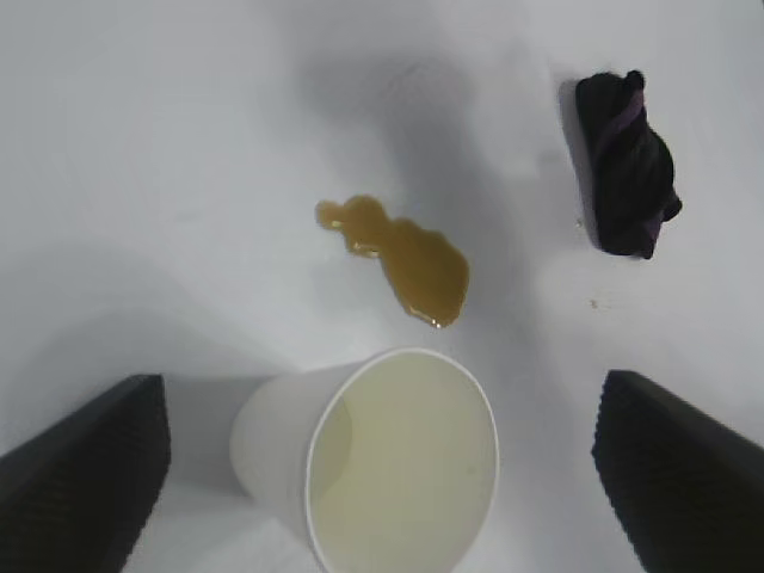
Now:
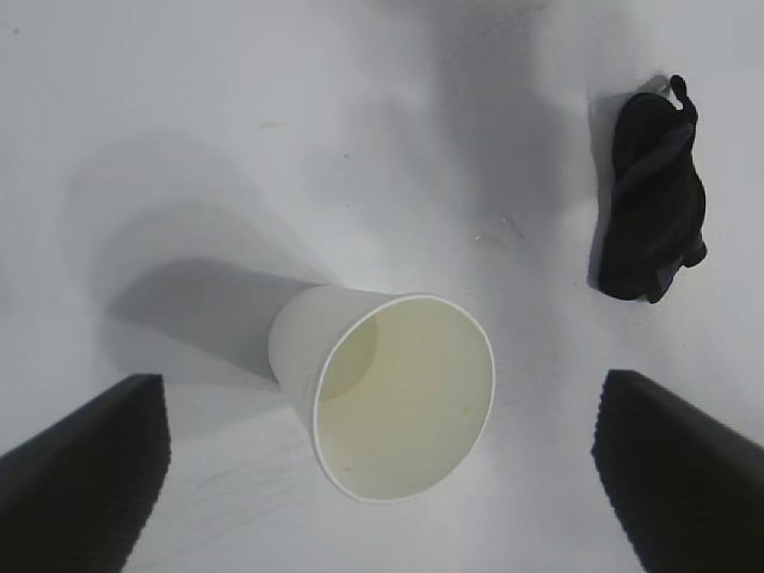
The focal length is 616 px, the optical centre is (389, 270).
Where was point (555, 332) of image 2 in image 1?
[527, 370]
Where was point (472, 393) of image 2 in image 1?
[473, 447]
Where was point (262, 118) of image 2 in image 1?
[176, 208]
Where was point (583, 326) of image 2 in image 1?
[551, 358]
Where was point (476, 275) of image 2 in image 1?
[436, 328]
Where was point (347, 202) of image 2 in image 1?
[287, 278]
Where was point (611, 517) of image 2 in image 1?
[633, 555]
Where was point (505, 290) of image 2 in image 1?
[468, 338]
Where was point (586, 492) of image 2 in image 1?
[602, 534]
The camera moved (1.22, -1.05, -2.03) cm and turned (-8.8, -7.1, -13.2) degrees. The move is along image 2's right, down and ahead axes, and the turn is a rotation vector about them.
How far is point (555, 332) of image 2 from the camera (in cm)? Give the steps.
In image 1: (527, 370)
Lens distortion: small
Corrected for the turn = (527, 370) rotated by (8.8, 7.1, 13.2) degrees = (590, 315)
Shift in x = 590 − 555 = 35 px
Pixels from centre = 590 − 389 = 201 px
Depth = (focal length × move right − pixels from centre × move ahead) / shift = (616 × 1.22 − 201 × (-2.03)) / 35 = (751.52 − (-408.03)) / 35 = 1159.55 / 35 = 33.1 cm
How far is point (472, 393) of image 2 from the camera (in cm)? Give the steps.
In image 1: (473, 447)
Lens distortion: small
Corrected for the turn = (473, 447) rotated by (8.8, 7.1, 13.2) degrees = (516, 374)
Shift in x = 516 − 472 = 44 px
Pixels from centre = 516 − 389 = 127 px
Depth = (focal length × move right − pixels from centre × move ahead) / shift = (616 × 1.22 − 127 × (-2.03)) / 44 = (751.52 − (-257.81)) / 44 = 1009.33 / 44 = 22.9 cm
